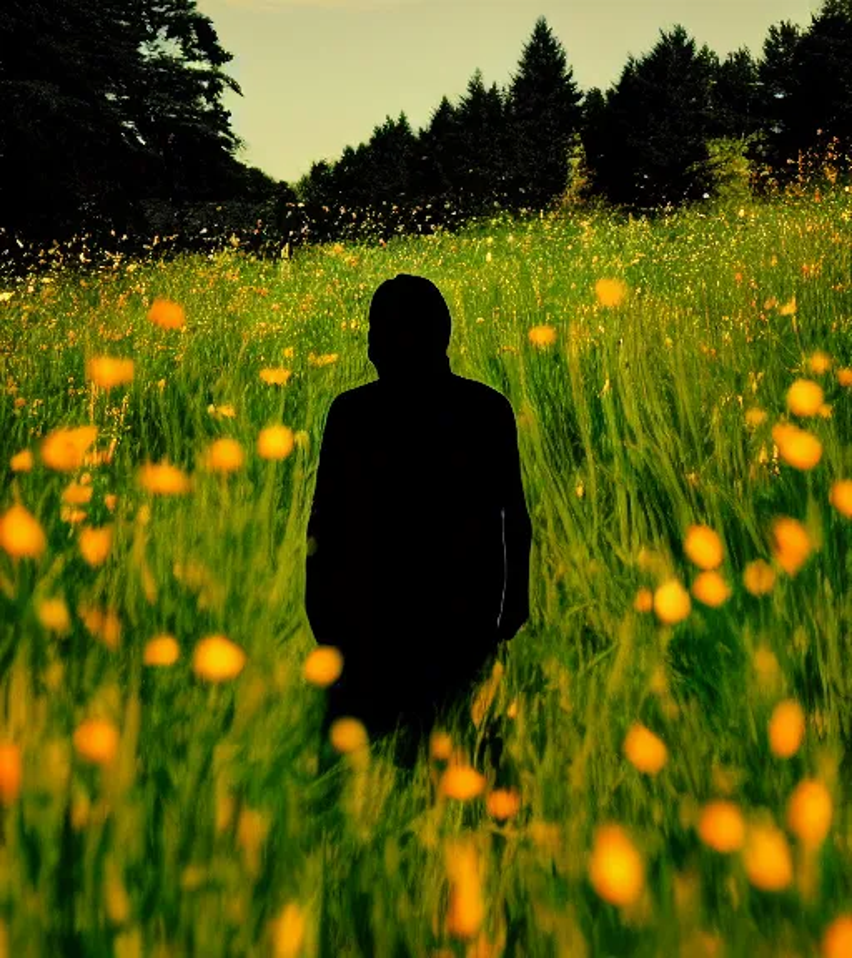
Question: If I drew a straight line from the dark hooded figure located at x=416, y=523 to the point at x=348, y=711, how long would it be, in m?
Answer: My estimate is 0.490 m.

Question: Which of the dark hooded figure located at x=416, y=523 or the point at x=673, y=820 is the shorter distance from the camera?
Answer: The point at x=673, y=820 is closer.

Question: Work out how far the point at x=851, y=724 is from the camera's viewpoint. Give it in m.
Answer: Roughly 2.995 m from the viewpoint.

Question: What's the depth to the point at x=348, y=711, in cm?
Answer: 310.6 cm from the camera.

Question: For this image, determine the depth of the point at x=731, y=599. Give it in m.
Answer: Its depth is about 3.438 m.

